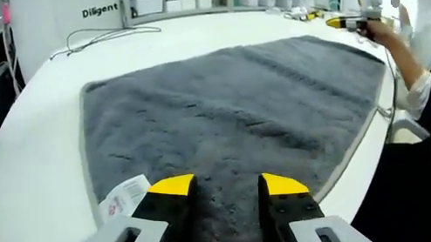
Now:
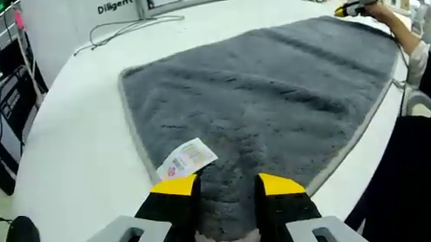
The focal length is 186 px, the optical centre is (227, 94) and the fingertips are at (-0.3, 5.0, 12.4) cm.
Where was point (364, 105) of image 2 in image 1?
[344, 141]
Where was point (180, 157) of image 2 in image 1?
[121, 195]
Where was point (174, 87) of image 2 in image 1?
[130, 110]
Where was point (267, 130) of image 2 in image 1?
[223, 171]
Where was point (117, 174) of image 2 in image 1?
[64, 202]
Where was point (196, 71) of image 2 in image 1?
[156, 93]
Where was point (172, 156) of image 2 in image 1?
[114, 192]
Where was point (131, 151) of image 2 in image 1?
[79, 178]
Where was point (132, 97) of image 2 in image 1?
[87, 118]
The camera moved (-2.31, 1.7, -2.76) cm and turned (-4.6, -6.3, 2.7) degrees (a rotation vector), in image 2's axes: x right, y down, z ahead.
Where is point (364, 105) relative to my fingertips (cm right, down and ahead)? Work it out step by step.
Match in image 1: (344, 141)
Lens distortion: too large to triangulate
Depth by eye ≈ 18.0 cm
Right of the camera ≈ 16.7 cm
Down from the camera ≈ 1.4 cm
Offset = (right, down, depth) − fingertips = (16.7, 1.4, 18.0) − (-0.3, 5.0, 12.4) = (17.0, -3.6, 5.6) cm
Between the fingers? no
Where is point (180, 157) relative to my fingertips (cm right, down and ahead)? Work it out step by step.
Match in image 1: (121, 195)
Lens distortion: too large to triangulate
Depth by eye ≈ 14.7 cm
Right of the camera ≈ -4.0 cm
Down from the camera ≈ 5.3 cm
Offset = (right, down, depth) − fingertips = (-4.0, 5.3, 14.7) − (-0.3, 5.0, 12.4) = (-3.7, 0.3, 2.3) cm
Between the fingers? no
